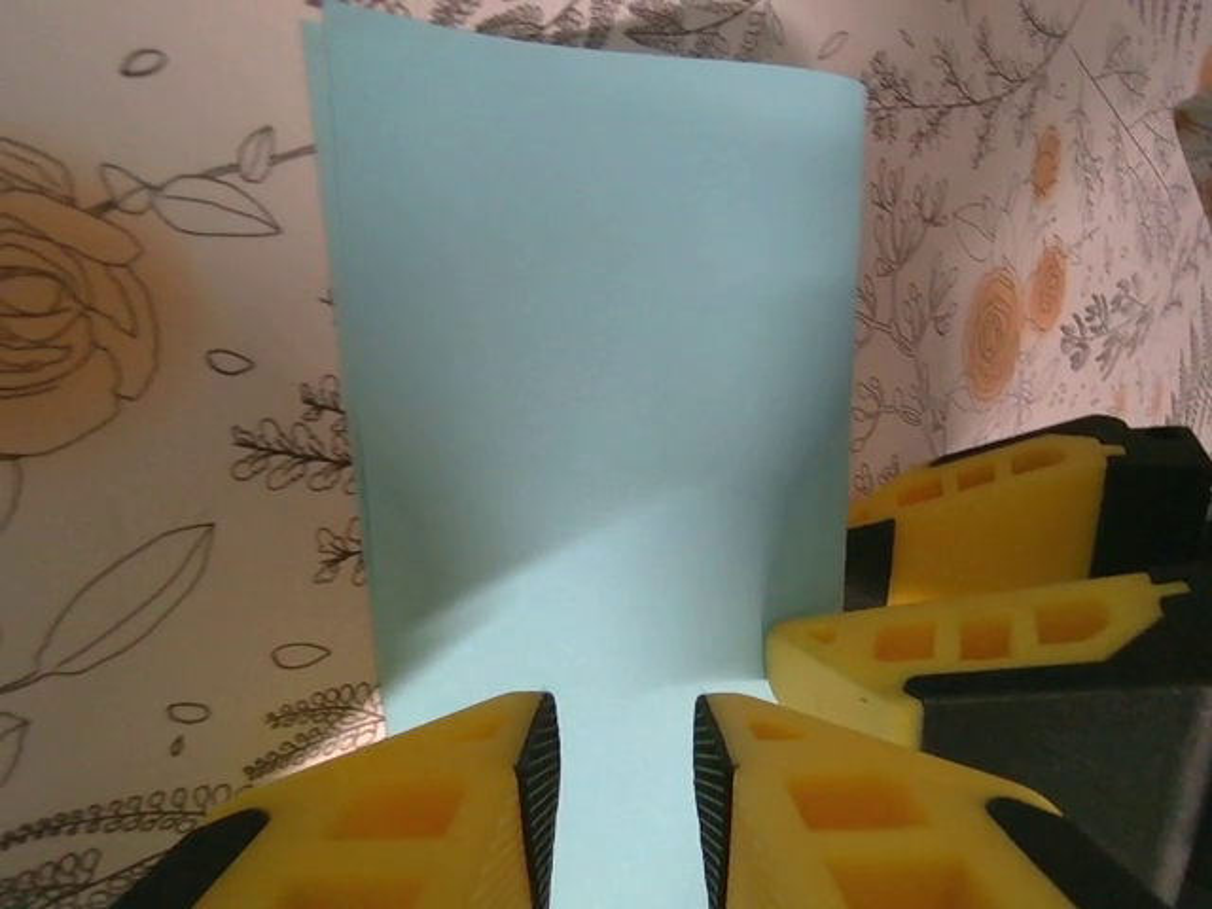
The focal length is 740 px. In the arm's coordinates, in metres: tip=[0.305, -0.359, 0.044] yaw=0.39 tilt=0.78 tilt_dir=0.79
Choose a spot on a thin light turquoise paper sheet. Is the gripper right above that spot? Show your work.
Thin light turquoise paper sheet: at (595, 250)
Spot straight below the gripper: (506, 657)
Gap right in the picture ≈ 0.017 m
Gap up in the picture ≈ 0.061 m
Picture right, in the arm's axes = (cos(yaw), sin(yaw)) = (cos(0.39), sin(0.39)) = (0.925, 0.380)
Picture up, in the arm's axes = (-sin(yaw), cos(yaw)) = (-0.380, 0.925)
Move = gap right × picture right + gap up × picture up = 0.017 × (0.925, 0.380) + 0.061 × (-0.380, 0.925) = (-0.007, 0.063) m
New position = tip + move = (0.305, -0.359) + (-0.007, 0.063) = (0.298, -0.296) m
Length of the move = √((-0.007)² + 0.063²) = 0.063 m
Lined up (within 0.02 m)? 0.063 ≥ 0.02, so no
